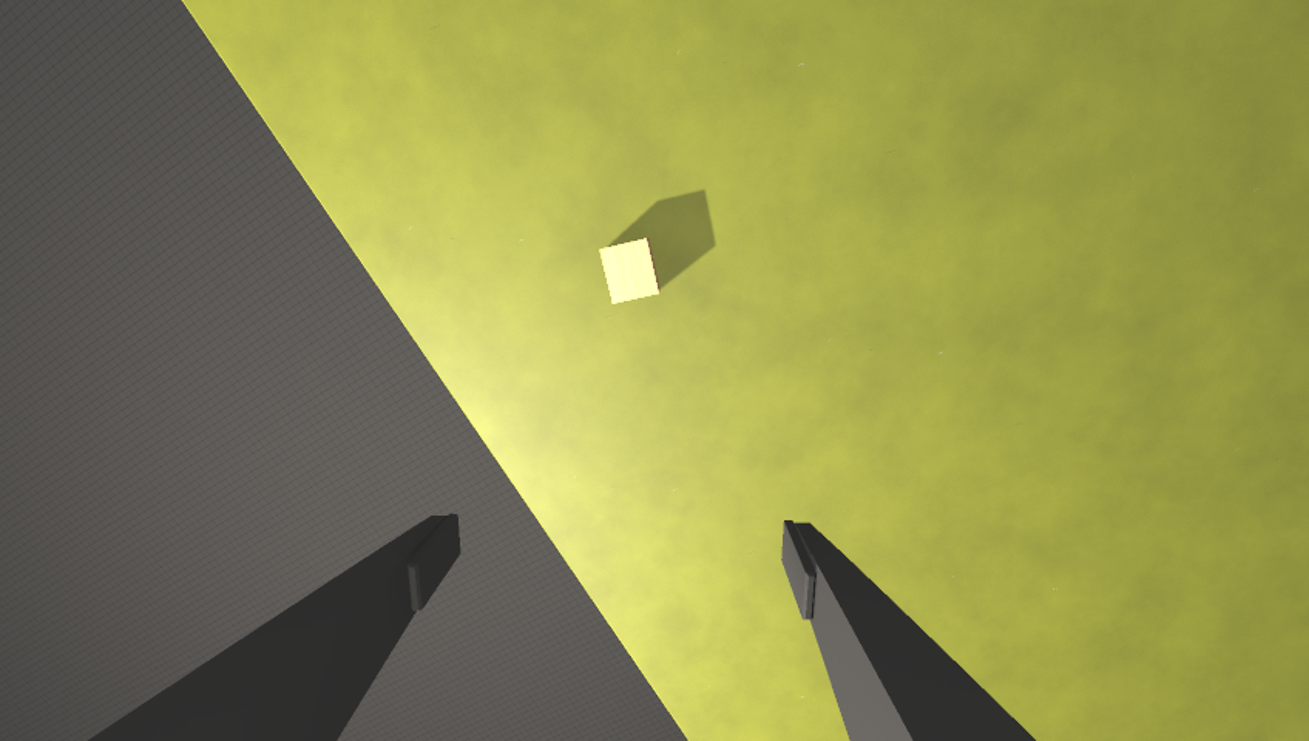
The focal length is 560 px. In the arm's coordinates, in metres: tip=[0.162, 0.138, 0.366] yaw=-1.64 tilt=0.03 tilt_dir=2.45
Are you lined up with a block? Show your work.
Block: pixel (630, 270)
Spot straight below the gripper: (662, 324)
Offset right in the picture ≈ -0.020 m
Offset up in the picture ≈ 0.040 m
Picture right, in the arm's axes = (cos(yaw), sin(yaw)) = (cos(-1.64), sin(-1.64)) = (-0.069, -0.998)
Picture up, in the arm's axes = (-sin(yaw), cos(yaw)) = (0.998, -0.069)
Move = offset right × picture right + offset up × picture up = -0.020 × (-0.069, -0.998) + 0.040 × (0.998, -0.069) = (0.041, 0.017) m
Target = tip + move = (0.162, 0.138) + (0.041, 0.017) = (0.203, 0.155) m
Length of the move = √(0.041² + 0.017²) = 0.044 m
Lined up (within 0.02 m)? 0.044 ≥ 0.02, so no
